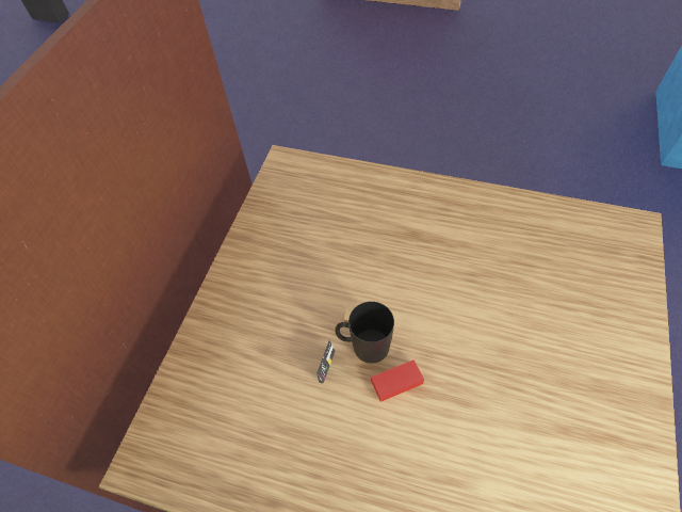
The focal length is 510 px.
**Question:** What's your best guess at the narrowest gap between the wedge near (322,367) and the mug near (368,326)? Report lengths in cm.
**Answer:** 1.6 cm

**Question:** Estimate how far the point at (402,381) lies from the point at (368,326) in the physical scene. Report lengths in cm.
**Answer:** 13.8 cm

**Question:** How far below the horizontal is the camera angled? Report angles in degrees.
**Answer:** 56°

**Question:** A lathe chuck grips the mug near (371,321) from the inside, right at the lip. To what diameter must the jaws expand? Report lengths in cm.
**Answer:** 8.5 cm

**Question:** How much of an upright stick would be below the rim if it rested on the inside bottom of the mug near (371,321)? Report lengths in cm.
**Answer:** 11.3 cm

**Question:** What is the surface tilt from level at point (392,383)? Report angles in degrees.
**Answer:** 0°

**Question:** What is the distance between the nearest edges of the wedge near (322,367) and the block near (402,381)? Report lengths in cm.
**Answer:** 9.0 cm

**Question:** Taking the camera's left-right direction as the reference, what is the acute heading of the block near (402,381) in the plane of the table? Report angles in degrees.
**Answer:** 22°

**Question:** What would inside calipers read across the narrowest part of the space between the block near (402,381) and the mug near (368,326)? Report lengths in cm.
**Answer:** 3.0 cm

